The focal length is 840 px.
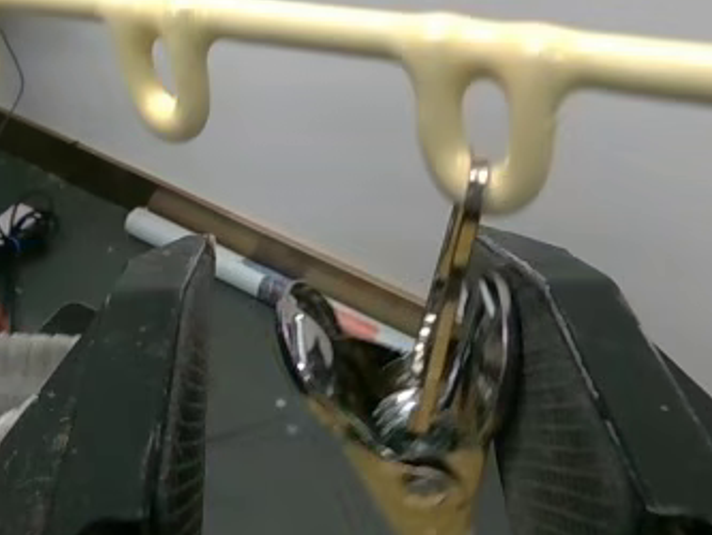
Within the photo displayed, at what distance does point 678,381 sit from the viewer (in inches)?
2.90

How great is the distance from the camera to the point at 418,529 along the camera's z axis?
10.6cm

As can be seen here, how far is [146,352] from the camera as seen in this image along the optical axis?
7.3cm

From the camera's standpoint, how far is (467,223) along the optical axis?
3.76 inches

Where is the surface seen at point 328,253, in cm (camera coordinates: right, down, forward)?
(-4.2, -2.1, 117.8)

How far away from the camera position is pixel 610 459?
0.067 meters

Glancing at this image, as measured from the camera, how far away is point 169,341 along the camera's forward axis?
0.075 m

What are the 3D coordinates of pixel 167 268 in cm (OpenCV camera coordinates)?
(-2.0, 0.0, 8.7)

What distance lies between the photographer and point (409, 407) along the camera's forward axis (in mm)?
97

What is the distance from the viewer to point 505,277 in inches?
3.46

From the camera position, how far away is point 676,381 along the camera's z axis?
74 mm

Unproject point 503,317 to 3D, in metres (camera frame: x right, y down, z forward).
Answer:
(0.014, 0.005, 0.086)
